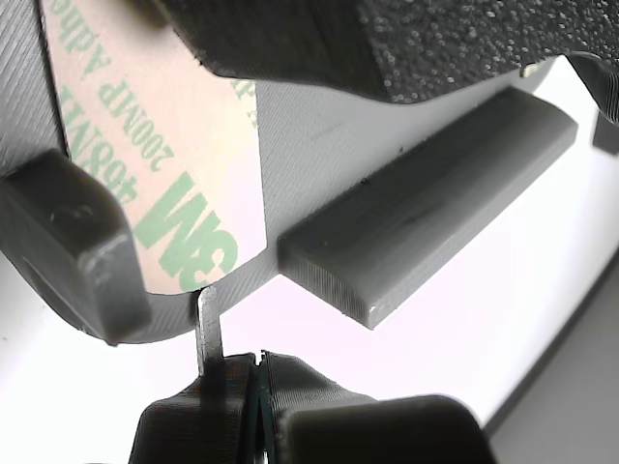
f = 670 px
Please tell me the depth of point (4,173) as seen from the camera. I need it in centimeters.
6.8 centimeters.
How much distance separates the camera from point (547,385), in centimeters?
74.4 centimeters.
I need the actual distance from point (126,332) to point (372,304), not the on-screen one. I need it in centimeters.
5.1 centimeters.
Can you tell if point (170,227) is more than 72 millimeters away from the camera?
Yep.
